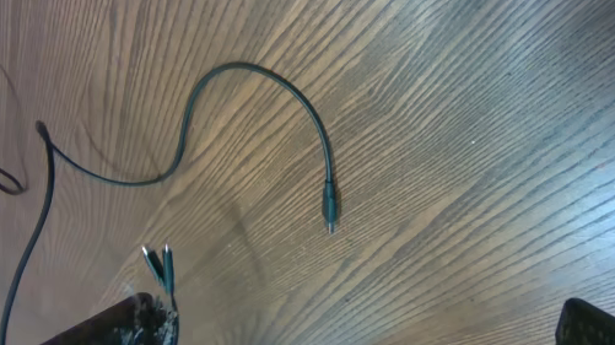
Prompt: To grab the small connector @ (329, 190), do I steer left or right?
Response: left

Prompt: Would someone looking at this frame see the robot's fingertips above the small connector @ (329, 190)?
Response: no

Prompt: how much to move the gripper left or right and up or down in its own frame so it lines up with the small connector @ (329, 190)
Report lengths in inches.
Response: left 1.2; down 3.0

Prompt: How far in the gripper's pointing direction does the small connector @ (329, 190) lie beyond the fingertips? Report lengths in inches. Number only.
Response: 8.3

